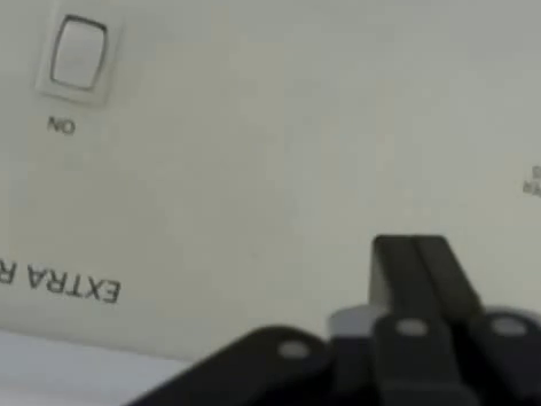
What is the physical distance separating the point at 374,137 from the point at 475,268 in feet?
0.149

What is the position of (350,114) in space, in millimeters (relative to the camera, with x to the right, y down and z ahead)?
(20, -22, 210)

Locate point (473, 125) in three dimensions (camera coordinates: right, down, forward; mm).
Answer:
(53, -20, 221)

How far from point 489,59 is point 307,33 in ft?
0.168

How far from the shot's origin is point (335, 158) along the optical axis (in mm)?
209

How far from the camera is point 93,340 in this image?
0.196 m

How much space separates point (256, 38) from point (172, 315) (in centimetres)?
6.9

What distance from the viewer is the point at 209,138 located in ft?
0.652

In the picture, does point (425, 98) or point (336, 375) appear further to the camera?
point (425, 98)

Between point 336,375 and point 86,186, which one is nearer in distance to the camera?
point 336,375

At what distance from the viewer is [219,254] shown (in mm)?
202

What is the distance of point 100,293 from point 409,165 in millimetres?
84

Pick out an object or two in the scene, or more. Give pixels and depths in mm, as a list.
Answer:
- small white rocker switch [78,55]: 187 mm

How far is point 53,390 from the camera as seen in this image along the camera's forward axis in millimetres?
184

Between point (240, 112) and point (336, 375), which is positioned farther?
point (240, 112)

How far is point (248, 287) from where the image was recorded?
0.205m

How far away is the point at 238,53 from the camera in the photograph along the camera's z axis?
200 mm

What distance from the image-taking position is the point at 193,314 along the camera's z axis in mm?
202
